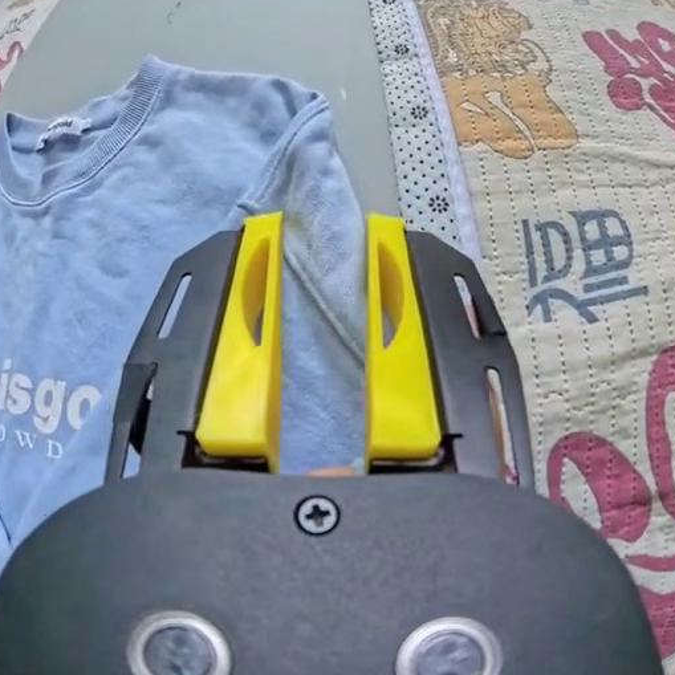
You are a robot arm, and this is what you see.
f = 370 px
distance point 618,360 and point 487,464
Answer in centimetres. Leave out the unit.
16.6
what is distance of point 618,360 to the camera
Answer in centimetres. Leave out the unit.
17.3
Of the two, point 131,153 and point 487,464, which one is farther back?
point 131,153
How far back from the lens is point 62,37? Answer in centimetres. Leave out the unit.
28.0
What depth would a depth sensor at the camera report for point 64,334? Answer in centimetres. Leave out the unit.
19.7
